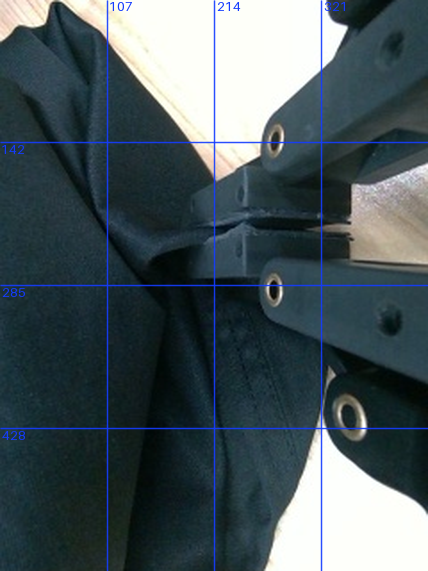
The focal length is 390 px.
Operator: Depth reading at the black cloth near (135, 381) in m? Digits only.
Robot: 0.092
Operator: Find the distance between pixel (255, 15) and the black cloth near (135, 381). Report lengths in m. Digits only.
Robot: 0.109
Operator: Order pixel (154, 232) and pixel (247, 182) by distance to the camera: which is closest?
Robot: pixel (247, 182)
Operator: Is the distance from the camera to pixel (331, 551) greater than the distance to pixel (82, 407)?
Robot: yes
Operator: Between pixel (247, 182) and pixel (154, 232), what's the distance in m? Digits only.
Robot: 0.030
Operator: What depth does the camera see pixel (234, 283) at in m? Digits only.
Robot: 0.104
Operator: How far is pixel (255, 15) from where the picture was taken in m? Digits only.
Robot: 0.112
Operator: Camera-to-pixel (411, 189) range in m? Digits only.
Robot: 0.095
